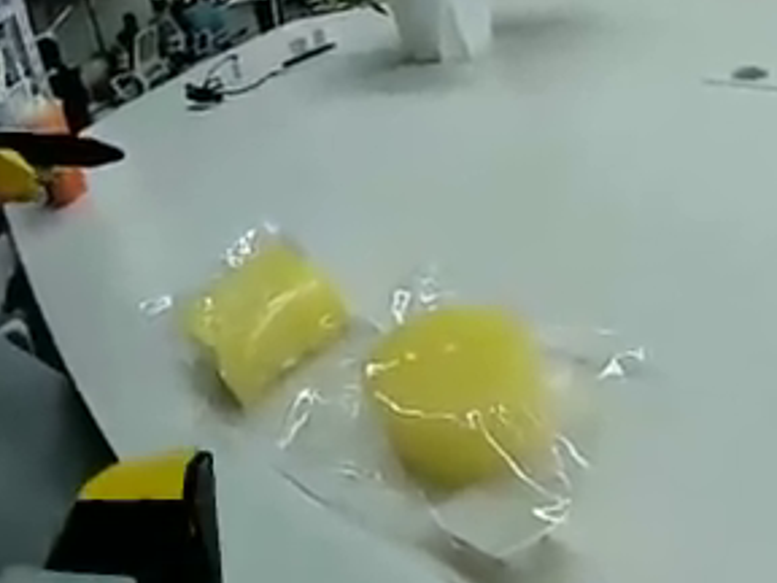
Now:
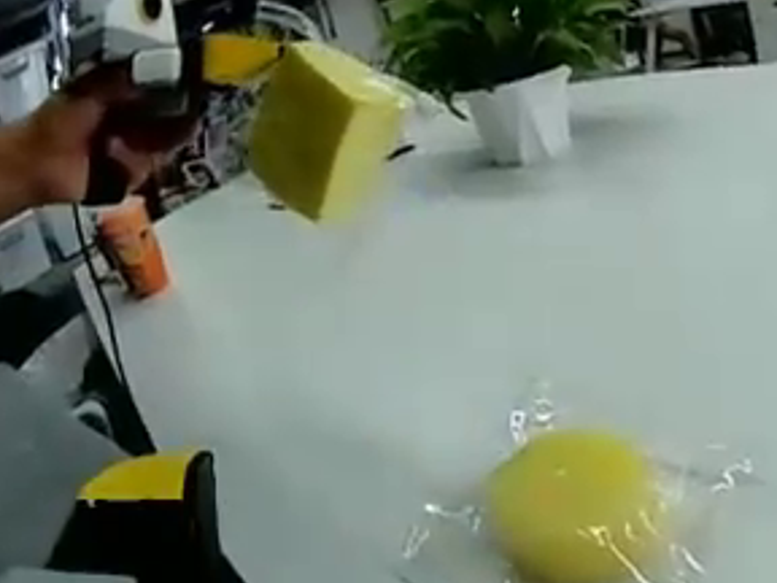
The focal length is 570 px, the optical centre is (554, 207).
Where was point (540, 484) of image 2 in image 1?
[412, 362]
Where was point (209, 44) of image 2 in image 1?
moved
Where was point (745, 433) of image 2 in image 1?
[640, 322]
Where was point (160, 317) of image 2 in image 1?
[75, 224]
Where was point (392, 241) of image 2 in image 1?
[303, 135]
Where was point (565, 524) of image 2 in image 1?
[441, 411]
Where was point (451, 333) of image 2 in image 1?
[349, 220]
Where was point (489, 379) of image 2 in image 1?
[381, 264]
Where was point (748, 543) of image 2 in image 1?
[636, 439]
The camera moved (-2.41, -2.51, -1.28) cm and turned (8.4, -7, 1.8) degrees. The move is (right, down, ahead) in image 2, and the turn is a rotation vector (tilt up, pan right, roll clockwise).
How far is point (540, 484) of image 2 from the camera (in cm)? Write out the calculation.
In image 1: (412, 362)
Lens distortion: too large to triangulate
Estimated depth ~ 24.0 cm
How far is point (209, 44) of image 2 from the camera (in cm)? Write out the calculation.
In image 1: it moved, so can't triangulate
Estimated depth ~ 28.2 cm
